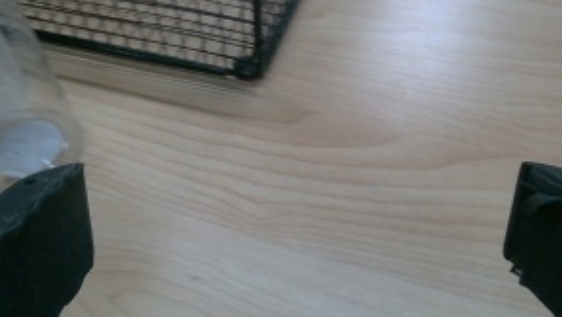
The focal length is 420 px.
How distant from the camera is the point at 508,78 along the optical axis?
0.265 metres

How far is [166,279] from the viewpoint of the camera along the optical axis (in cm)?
18.6

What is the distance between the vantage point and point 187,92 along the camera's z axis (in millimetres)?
255

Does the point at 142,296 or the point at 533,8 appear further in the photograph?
the point at 533,8

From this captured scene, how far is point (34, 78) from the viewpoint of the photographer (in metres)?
0.185

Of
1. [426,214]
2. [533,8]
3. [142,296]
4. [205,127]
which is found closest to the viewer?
[142,296]

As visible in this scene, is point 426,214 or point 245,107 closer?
point 426,214

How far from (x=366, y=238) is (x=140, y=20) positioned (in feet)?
0.715

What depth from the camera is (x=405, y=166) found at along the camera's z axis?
22.5 cm

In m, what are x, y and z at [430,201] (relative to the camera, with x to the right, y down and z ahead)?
(0.073, 0.021, 0.212)

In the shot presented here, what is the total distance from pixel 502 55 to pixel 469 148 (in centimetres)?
8.8

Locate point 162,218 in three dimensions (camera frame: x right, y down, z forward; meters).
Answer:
(-0.058, 0.029, 0.204)

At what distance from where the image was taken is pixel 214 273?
18.9cm

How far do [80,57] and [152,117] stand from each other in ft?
0.261

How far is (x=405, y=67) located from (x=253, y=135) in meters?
0.110

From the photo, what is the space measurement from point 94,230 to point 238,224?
0.227 feet

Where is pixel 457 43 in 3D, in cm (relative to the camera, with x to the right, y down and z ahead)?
(11.8, -7.7, 28.5)

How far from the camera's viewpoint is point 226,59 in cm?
27.1

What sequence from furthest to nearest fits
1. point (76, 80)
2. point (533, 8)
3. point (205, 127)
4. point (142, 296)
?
point (533, 8) > point (76, 80) > point (205, 127) > point (142, 296)

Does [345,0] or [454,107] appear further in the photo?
[345,0]

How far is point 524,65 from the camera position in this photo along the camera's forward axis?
273mm

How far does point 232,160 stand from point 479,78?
0.161 metres

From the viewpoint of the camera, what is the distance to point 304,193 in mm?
214
